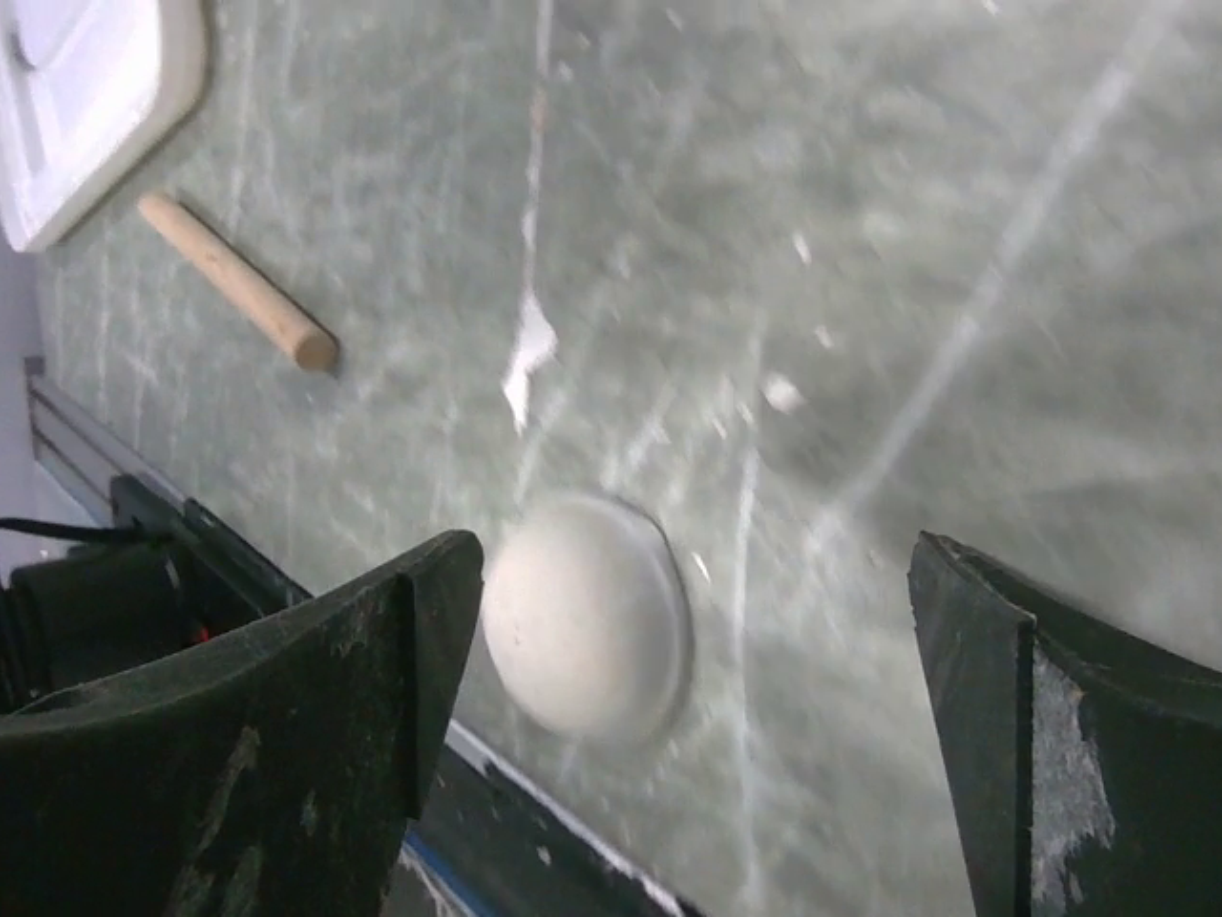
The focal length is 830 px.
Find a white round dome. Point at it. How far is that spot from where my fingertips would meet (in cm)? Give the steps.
Where the fingertips would meet: pixel (694, 559), depth ≈ 14.9 cm
White round dome: pixel (587, 616), depth ≈ 20.1 cm
Ahead = object depth - fingertip depth = 20.1 - 14.9 = 5.2 cm
Right of the fingertips ≈ -2.8 cm
Down from the fingertips ≈ 2.0 cm
Total distance = √(ahead² + right² + down²) = √(5.2² + (-2.8)² + 2.0²) = 6.2 cm
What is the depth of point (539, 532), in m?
0.209
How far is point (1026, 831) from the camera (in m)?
0.095
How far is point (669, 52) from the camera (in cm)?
17.6
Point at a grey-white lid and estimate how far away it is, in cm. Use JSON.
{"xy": [84, 75], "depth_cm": 39.6}
